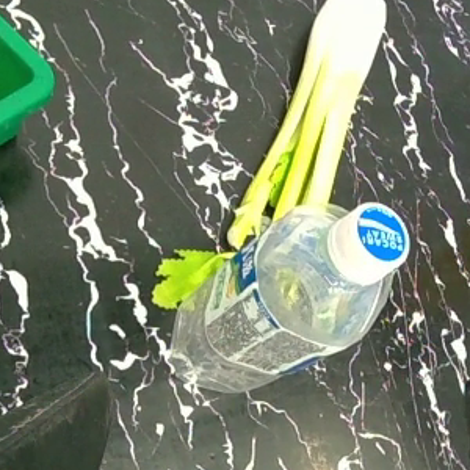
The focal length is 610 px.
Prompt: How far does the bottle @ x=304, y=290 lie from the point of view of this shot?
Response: ~26.6 cm

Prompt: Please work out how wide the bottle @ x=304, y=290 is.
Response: ~6.5 cm

